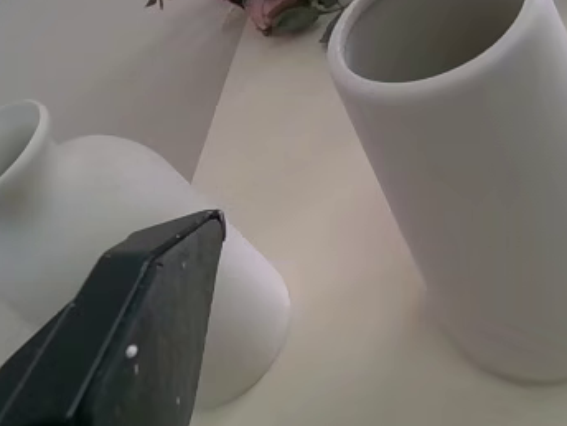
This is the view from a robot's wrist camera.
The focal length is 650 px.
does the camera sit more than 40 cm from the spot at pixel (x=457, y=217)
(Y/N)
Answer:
N.
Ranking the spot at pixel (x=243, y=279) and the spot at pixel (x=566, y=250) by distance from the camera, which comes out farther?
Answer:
The spot at pixel (x=243, y=279).
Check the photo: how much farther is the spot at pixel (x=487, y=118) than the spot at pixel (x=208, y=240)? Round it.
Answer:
4 cm.
